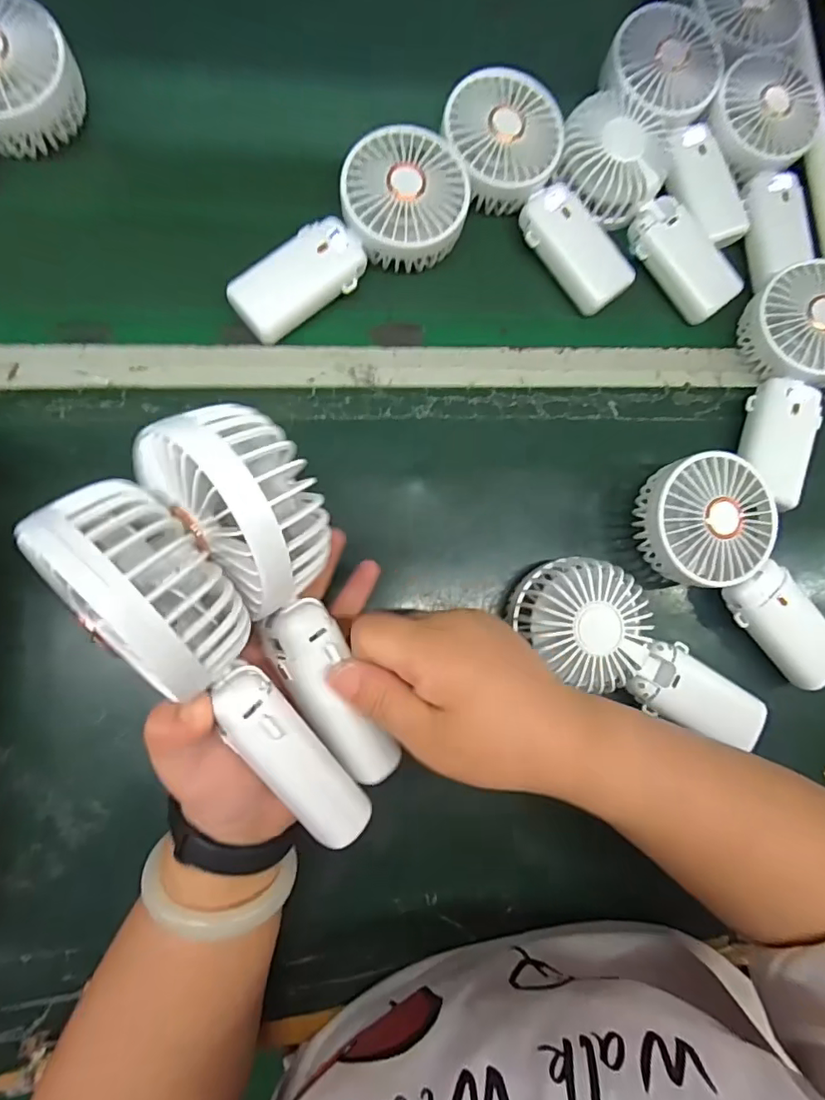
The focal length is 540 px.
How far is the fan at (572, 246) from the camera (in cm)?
39.7
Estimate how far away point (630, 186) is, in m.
0.389
